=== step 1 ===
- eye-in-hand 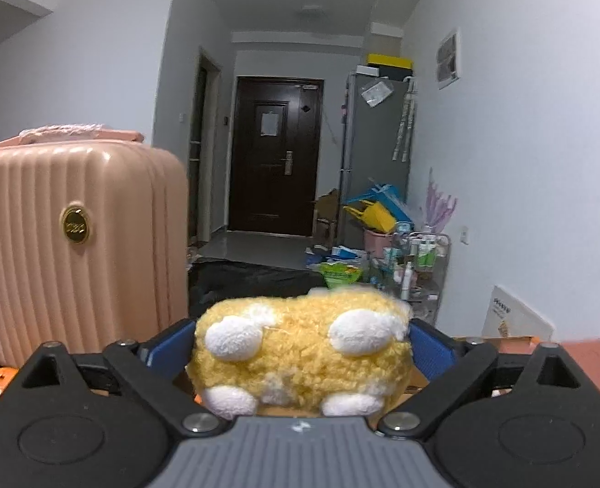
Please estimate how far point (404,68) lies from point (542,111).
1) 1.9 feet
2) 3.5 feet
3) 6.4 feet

3

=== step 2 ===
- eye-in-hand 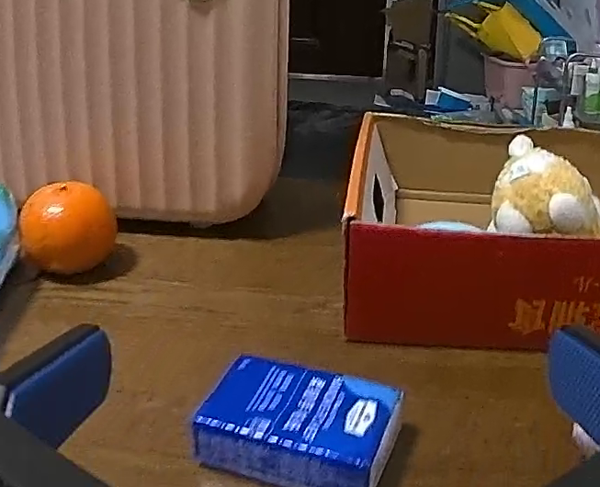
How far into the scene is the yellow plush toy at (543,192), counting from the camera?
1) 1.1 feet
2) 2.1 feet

1

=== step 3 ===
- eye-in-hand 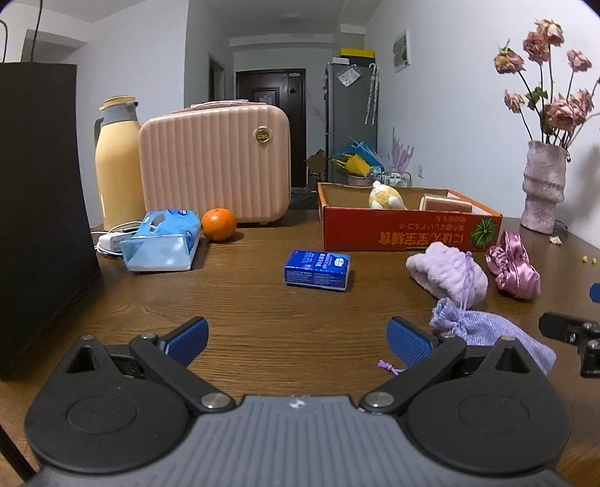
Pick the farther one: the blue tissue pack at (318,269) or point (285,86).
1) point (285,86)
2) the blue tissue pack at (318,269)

1

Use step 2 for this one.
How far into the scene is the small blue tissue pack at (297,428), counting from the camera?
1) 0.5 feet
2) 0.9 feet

2

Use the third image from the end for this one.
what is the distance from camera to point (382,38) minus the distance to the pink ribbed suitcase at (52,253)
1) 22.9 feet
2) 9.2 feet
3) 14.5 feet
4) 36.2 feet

2

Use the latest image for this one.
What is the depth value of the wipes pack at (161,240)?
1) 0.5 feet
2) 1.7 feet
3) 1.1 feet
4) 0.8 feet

3

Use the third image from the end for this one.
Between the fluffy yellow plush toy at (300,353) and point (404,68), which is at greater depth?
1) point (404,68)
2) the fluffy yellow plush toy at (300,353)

1

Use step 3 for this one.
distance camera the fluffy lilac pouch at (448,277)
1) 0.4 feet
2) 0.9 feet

2

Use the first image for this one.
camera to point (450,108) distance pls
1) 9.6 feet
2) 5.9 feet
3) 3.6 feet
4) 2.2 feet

2

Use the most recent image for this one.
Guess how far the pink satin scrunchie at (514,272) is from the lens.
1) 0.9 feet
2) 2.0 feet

1

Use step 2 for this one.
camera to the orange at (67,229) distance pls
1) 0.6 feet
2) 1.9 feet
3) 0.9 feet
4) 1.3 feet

4

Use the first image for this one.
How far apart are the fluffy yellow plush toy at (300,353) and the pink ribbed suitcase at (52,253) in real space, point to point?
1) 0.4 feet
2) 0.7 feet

2

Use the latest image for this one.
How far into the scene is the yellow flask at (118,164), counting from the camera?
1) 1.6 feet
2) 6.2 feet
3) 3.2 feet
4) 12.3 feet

1

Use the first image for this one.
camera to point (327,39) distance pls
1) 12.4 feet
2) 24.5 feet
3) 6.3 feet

1

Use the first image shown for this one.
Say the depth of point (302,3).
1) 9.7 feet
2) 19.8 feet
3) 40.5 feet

1

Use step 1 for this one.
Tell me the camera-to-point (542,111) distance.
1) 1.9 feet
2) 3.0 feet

2

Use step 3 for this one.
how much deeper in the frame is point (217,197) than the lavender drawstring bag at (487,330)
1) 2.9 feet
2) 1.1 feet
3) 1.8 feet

2

